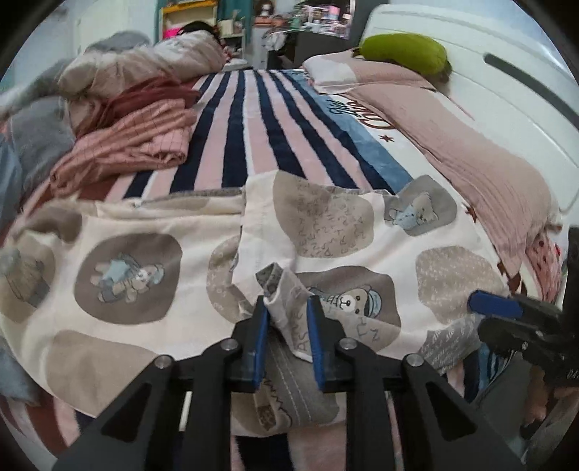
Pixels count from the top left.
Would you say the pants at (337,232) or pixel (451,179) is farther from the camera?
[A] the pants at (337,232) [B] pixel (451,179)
B
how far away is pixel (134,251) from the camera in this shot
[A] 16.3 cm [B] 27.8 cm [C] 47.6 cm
A
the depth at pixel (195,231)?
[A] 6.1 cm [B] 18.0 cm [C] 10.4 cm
B
